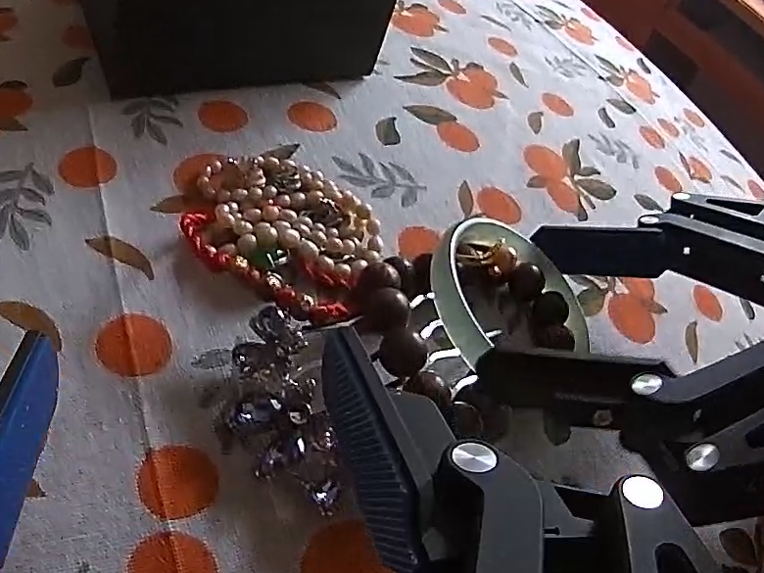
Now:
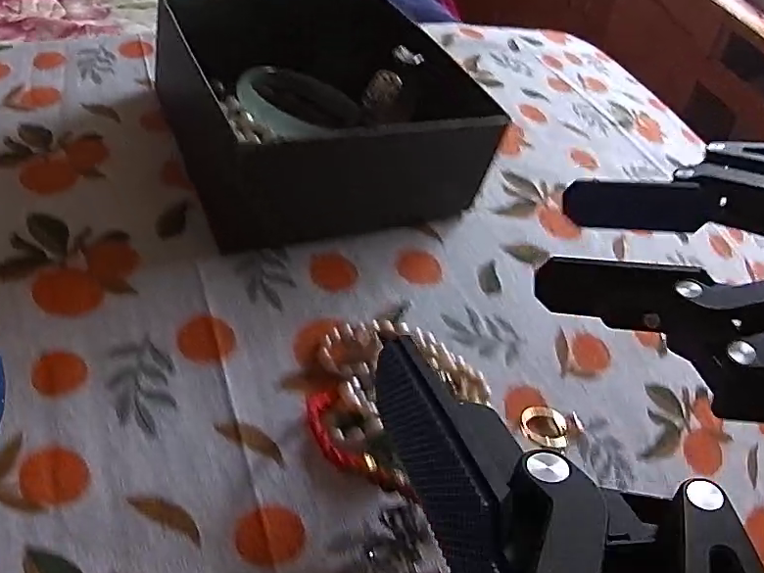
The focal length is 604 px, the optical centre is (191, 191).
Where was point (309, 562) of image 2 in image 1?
[174, 374]
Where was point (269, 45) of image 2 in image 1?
out of view
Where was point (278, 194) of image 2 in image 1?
[161, 32]
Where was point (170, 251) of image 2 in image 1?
[63, 96]
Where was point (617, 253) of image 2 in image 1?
[533, 125]
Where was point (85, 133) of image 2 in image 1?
out of view
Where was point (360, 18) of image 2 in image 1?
out of view
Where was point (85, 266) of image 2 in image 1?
out of view
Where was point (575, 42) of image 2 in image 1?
out of view
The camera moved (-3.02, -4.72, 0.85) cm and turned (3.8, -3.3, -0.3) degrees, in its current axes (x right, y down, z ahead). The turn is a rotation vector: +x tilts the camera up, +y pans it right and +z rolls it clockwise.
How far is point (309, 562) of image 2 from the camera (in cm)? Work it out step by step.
In image 1: (174, 374)
Lens distortion: too large to triangulate
Depth: about 15.1 cm
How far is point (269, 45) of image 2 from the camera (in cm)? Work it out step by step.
In image 1: out of view, so can't triangulate
Depth: about 31.6 cm
